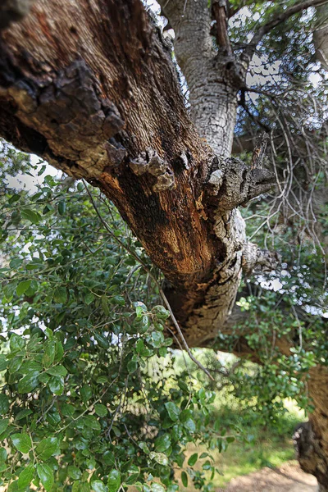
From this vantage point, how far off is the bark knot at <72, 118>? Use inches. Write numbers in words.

Twenty-three inches

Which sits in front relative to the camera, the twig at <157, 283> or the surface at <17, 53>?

The surface at <17, 53>

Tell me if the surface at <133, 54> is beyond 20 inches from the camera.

Yes

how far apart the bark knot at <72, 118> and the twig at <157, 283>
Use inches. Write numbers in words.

Nineteen inches

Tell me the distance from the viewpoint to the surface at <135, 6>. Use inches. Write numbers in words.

Twenty-four inches

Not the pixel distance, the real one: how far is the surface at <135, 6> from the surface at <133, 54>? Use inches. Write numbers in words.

Three inches

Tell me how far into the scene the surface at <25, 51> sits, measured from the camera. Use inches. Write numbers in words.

Twenty-two inches

